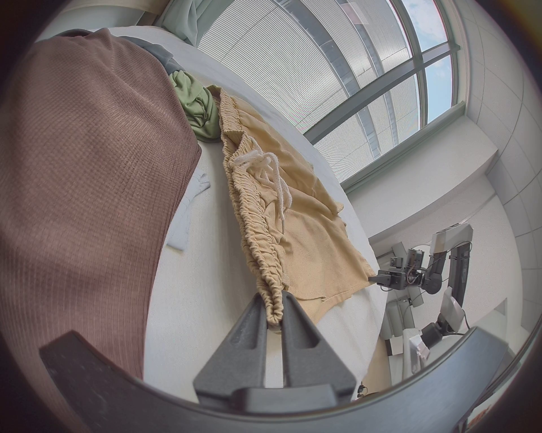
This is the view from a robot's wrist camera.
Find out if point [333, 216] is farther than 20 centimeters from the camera yes
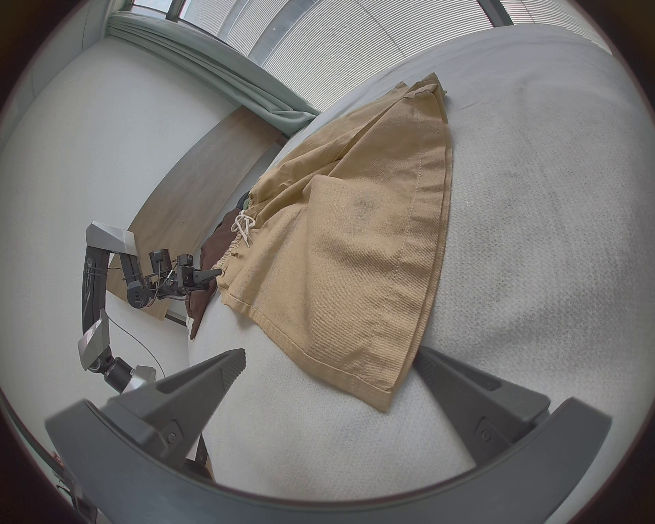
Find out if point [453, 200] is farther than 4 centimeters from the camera yes
